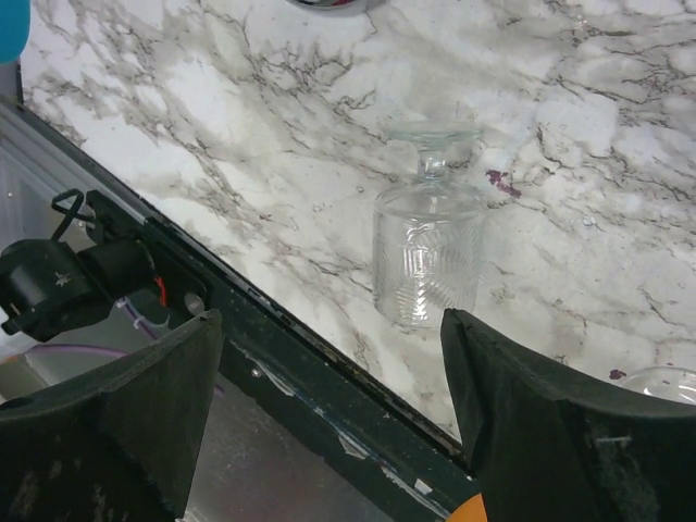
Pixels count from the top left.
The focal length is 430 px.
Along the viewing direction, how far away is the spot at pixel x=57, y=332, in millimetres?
Maybe 393 millimetres.
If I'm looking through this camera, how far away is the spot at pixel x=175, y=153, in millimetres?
Approximately 405 millimetres.
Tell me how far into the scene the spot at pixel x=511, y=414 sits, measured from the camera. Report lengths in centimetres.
Its depth is about 9.3 centimetres.
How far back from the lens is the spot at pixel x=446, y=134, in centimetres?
Maybe 27.2 centimetres.
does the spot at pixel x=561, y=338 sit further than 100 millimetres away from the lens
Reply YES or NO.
YES
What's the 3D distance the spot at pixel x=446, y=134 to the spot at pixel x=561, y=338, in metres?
Around 0.156 metres, point to point.
